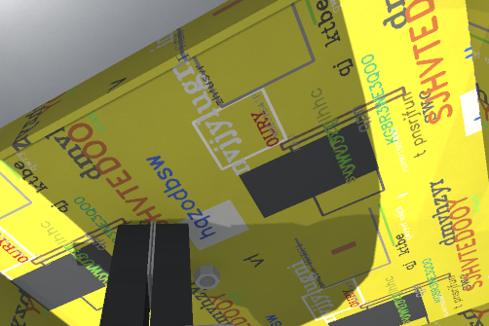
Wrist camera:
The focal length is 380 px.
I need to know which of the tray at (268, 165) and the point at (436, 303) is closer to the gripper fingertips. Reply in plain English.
Between the point at (436, 303) and the tray, the end-of-arm tool is nearest to the tray.

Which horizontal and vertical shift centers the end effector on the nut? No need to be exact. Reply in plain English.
Getting the TCP in line with the nut takes 0.02m to the right and 0.03m down.

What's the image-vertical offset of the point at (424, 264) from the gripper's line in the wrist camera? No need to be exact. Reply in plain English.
Measured in the wrist cam image, the point at (424, 264)'s vertical distance from the end effector's aim line is 0.03m down.

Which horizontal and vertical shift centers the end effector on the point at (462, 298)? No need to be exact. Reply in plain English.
Getting the TCP in line with the point at (462, 298) takes 0.15m to the right and 0.06m down.

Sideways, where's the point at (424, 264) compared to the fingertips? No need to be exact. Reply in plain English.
The arm's lateral step to align the jaws with the point at (424, 264) is 0.12m to the right.

